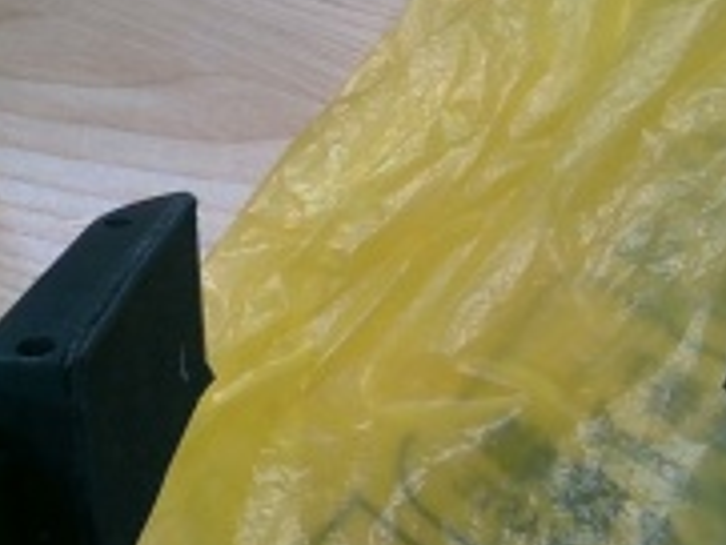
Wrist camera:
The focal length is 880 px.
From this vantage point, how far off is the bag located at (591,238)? 16.2 centimeters.
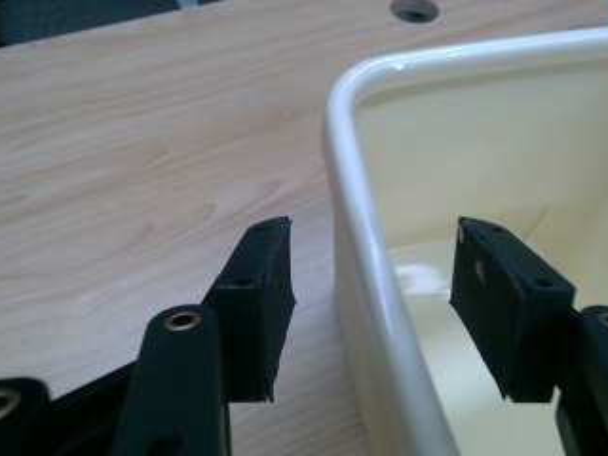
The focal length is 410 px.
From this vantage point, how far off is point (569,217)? 22.3 centimeters.
